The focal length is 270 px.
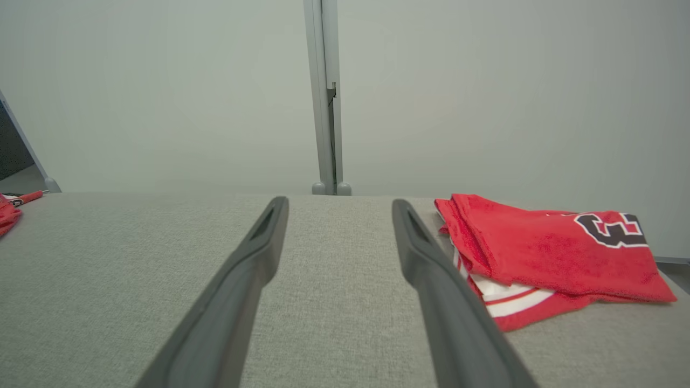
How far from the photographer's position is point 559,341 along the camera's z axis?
0.649 feet

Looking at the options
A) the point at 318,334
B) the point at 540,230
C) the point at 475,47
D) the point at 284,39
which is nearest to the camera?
the point at 318,334

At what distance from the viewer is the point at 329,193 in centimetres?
73.7

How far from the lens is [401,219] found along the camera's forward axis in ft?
0.311

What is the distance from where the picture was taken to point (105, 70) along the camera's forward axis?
64.8cm

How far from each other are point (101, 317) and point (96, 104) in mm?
752

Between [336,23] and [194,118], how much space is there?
1.412 ft

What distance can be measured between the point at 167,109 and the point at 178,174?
19.5 centimetres

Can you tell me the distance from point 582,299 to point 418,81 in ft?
1.592

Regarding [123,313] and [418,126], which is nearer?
[123,313]

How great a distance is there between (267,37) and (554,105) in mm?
638

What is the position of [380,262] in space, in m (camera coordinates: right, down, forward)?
(0.040, 0.076, 0.278)

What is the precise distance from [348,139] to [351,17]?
0.848 feet

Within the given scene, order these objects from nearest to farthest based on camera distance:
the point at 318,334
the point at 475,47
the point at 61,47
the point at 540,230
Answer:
the point at 318,334
the point at 540,230
the point at 475,47
the point at 61,47

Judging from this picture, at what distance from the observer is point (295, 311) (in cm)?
22.8

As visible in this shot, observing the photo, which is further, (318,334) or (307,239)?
(307,239)

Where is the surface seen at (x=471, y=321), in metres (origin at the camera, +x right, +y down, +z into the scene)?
(0.030, 0.031, 0.060)

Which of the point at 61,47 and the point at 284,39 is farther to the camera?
the point at 61,47

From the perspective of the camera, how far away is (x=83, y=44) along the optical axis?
62.2cm

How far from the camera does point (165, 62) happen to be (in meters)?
0.620

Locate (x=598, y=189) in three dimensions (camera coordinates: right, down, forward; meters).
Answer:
(0.621, -0.003, 0.613)

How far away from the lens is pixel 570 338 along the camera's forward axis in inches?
7.87

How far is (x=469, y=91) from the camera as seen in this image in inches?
22.15
